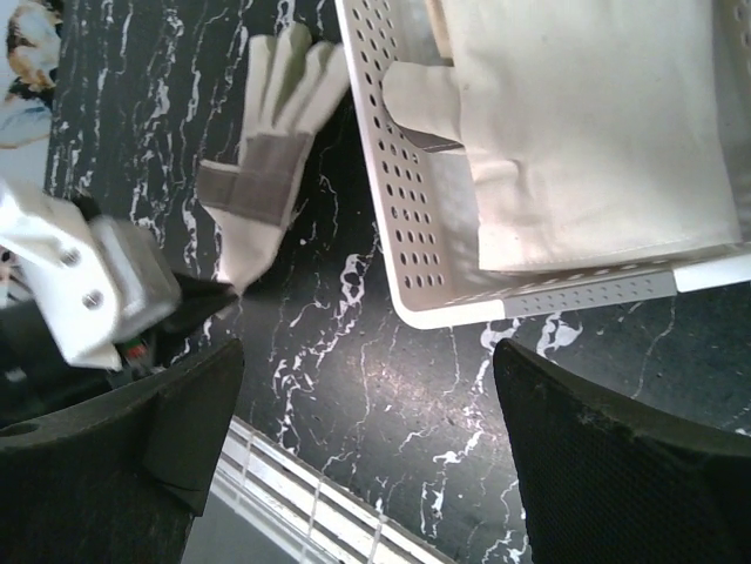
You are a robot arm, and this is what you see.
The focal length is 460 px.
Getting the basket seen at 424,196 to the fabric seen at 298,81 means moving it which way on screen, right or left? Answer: Left.
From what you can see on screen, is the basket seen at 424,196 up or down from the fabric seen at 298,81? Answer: Down.
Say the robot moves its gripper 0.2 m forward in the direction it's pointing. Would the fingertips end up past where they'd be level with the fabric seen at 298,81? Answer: No.
